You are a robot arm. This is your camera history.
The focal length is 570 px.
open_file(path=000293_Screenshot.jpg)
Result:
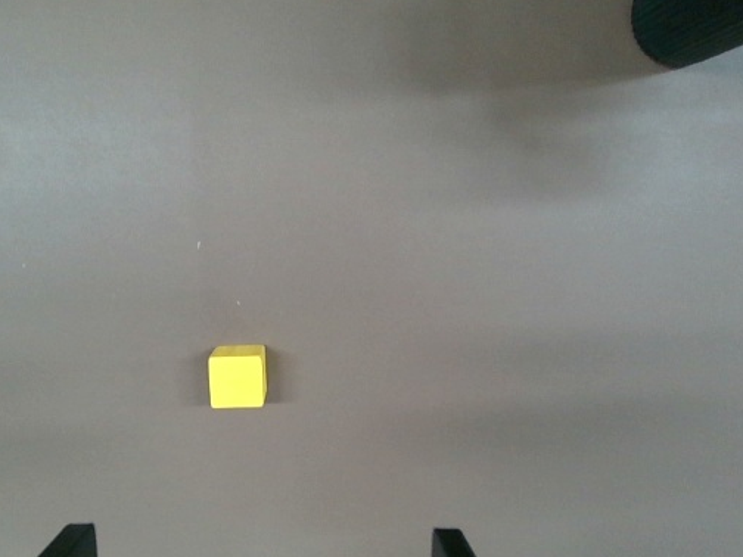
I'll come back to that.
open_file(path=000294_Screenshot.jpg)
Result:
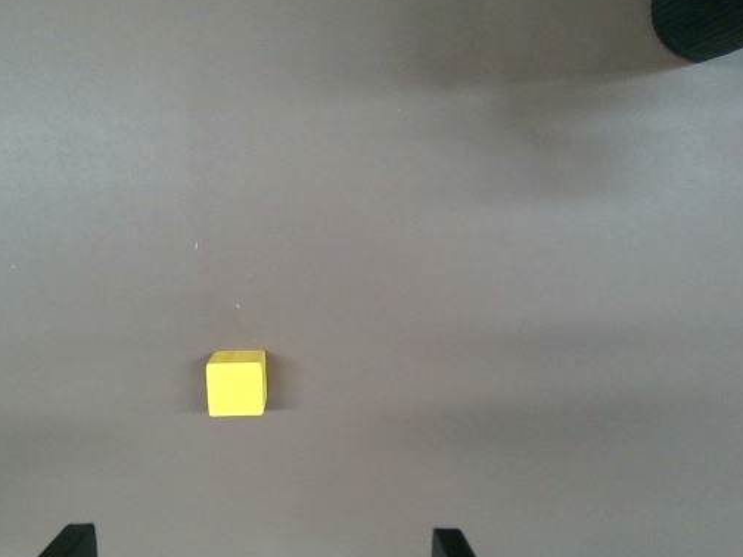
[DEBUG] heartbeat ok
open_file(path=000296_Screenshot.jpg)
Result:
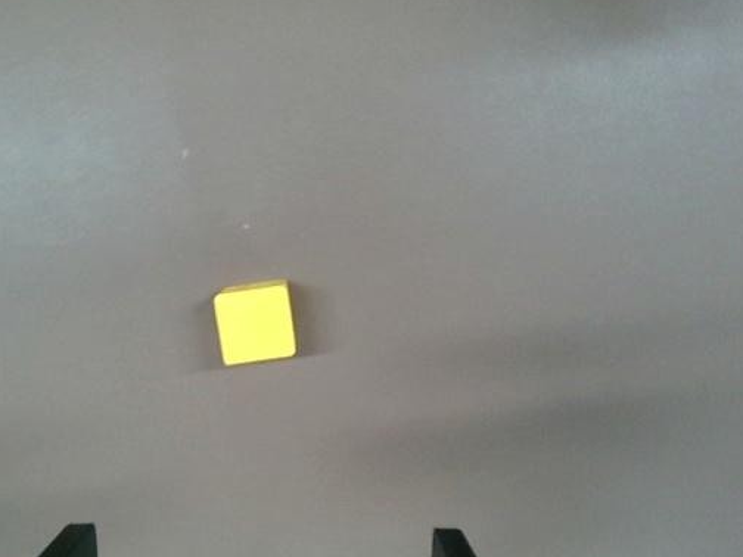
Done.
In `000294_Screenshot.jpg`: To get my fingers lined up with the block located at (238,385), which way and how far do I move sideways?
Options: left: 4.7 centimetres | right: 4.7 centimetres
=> left: 4.7 centimetres
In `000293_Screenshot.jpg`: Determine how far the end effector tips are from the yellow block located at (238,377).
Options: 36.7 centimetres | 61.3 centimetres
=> 36.7 centimetres
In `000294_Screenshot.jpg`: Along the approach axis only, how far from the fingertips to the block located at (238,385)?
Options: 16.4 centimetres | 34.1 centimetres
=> 34.1 centimetres
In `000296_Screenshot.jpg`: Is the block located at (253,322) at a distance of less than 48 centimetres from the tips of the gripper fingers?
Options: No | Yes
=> Yes
